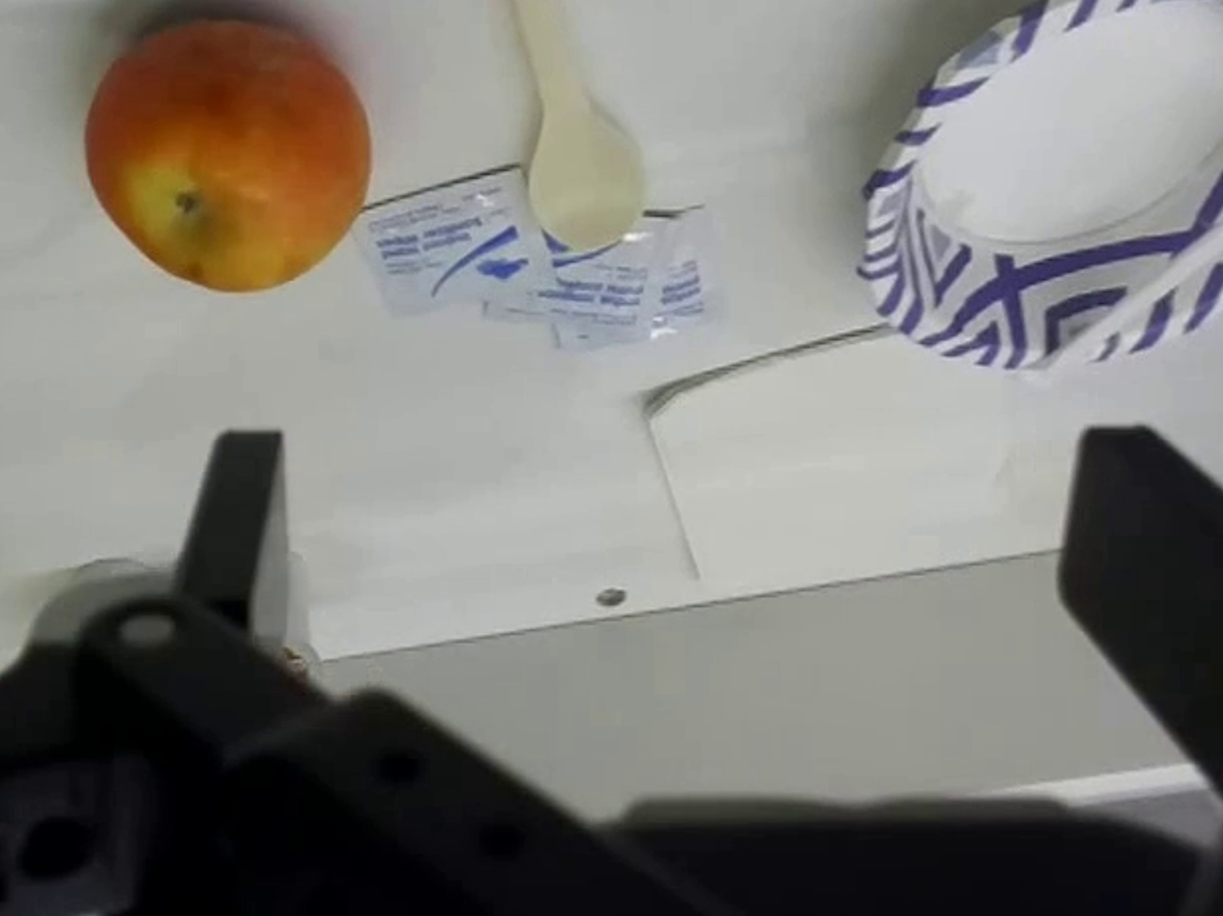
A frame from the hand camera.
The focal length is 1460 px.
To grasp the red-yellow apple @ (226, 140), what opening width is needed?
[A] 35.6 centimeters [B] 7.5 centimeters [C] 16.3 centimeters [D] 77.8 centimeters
B
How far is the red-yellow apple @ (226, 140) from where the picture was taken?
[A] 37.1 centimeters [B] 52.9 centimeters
A
